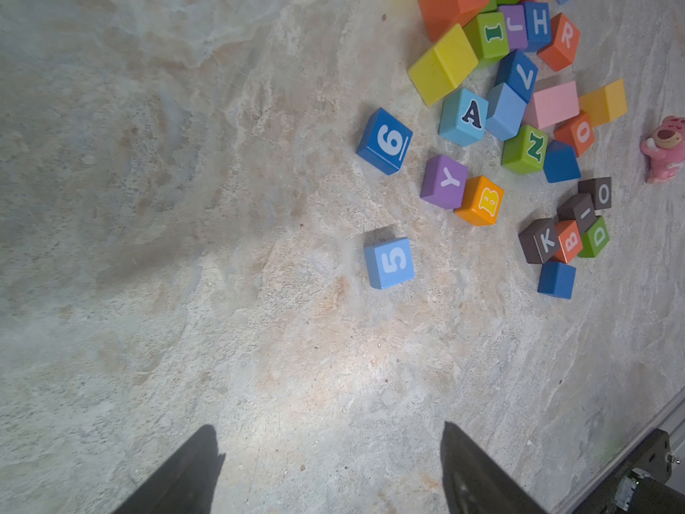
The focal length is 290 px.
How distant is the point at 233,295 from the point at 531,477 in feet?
1.164

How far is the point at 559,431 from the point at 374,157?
0.350 m

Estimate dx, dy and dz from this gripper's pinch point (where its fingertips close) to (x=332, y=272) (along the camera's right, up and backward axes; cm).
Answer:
(-0.4, 4.4, -10.9)

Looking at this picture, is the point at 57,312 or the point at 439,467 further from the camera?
the point at 439,467

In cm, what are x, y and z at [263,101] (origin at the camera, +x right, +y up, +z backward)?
(-4.9, 8.9, -17.9)

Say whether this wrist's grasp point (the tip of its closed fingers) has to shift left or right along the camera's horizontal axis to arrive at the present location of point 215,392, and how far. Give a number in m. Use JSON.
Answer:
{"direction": "left", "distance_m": 0.075}

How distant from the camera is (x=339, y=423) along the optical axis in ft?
0.680

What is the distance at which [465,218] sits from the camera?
246mm

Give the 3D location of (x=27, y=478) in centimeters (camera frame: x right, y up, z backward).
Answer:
(-16.1, -10.5, -13.5)

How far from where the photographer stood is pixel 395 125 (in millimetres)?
202

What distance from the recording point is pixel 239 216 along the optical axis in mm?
175

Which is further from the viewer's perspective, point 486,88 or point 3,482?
point 486,88

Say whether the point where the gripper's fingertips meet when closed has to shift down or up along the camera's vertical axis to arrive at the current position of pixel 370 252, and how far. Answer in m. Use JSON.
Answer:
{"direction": "up", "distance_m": 0.057}

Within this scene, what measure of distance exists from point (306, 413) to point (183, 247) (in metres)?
0.131

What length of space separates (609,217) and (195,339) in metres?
0.439

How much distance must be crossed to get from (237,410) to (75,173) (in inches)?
5.98

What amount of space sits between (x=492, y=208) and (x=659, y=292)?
1.159 feet

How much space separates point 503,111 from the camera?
0.241m

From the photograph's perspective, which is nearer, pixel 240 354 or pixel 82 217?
pixel 82 217

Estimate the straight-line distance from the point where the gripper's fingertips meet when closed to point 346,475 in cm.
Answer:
15.5

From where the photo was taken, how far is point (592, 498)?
1.111ft

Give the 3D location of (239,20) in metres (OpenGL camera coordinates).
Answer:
(-0.060, 0.129, -0.172)

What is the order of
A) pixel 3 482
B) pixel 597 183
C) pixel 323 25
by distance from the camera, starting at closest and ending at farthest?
pixel 3 482 → pixel 323 25 → pixel 597 183

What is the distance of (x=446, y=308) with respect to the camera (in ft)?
0.806

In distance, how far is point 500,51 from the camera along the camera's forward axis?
0.753 ft

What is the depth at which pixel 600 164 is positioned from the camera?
0.330 meters

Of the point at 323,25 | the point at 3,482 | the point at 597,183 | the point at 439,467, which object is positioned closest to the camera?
the point at 3,482
